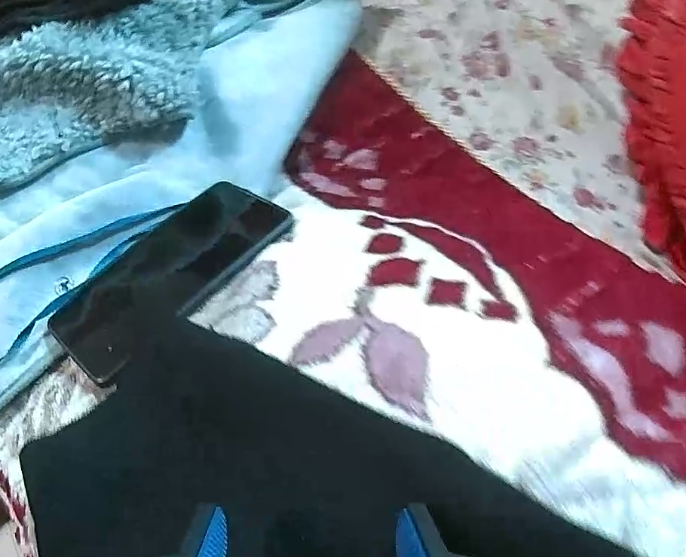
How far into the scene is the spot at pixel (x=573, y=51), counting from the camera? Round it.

The photo places the spot at pixel (x=573, y=51) at a depth of 0.38 m.

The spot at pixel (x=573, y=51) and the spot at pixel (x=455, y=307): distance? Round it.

Taking depth into account, the spot at pixel (x=573, y=51) and the spot at pixel (x=455, y=307) are 0.34 m apart.

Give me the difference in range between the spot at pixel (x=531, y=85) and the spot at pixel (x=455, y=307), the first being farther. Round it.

The distance from the camera to the spot at pixel (x=531, y=85) minus the distance to the spot at pixel (x=455, y=307) comes out to 0.19 m.

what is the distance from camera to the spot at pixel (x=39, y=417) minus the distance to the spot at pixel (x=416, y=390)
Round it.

Measured from the camera, the spot at pixel (x=39, y=417) sits behind the spot at pixel (x=416, y=390) by 0.03 m.

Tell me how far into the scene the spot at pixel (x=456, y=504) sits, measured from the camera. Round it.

The camera's distance to the spot at pixel (x=456, y=504) comes out to 0.12 m.

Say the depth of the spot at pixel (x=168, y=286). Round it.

The range from the camera to the spot at pixel (x=168, y=286) is 0.26 m.

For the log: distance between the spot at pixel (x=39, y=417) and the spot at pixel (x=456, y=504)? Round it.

The segment joining the spot at pixel (x=39, y=417) and the spot at pixel (x=456, y=504) has a length of 0.23 m.

